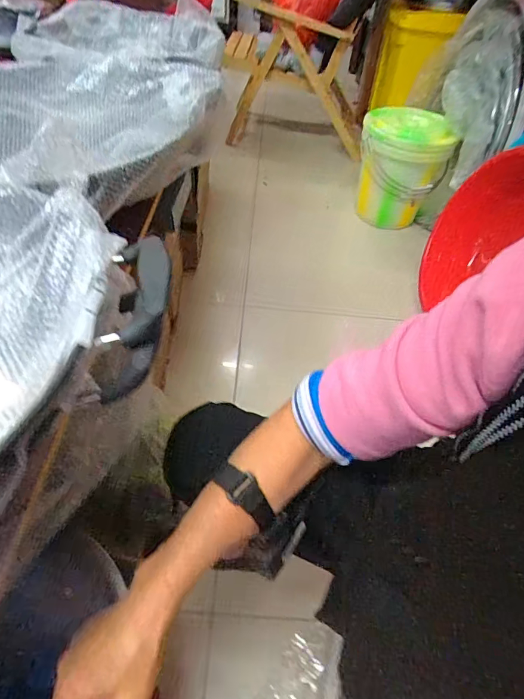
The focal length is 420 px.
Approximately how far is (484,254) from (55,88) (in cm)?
112.5

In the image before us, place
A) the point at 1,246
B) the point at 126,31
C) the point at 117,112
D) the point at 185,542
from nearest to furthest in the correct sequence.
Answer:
1. the point at 185,542
2. the point at 1,246
3. the point at 117,112
4. the point at 126,31

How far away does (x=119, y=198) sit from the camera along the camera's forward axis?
0.519 metres

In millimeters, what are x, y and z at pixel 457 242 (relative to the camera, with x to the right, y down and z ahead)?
(580, -316, 1234)

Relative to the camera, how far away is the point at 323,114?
2.227 metres

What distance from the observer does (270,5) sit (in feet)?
5.416

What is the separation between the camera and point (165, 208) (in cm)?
93.2

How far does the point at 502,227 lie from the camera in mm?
1174

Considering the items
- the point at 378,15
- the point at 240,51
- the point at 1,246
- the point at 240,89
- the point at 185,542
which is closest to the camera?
the point at 185,542

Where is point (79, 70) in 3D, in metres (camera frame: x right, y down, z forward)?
(-0.332, -0.509, 0.758)

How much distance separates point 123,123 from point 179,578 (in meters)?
0.698

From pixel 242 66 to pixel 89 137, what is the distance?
1353 millimetres

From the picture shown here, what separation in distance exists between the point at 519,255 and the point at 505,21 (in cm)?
135.5

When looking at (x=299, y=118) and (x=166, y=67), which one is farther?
(x=299, y=118)

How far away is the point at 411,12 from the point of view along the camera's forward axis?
1.475 m

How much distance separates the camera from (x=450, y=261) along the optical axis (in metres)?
1.272

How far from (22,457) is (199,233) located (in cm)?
118.3

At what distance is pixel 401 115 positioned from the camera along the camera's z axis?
1439mm

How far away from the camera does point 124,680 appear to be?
30.3cm

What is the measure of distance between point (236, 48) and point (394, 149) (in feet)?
3.730

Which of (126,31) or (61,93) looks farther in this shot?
(126,31)

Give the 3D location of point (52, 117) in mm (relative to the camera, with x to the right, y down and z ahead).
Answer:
(-362, -399, 718)

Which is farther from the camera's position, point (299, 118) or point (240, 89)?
point (299, 118)
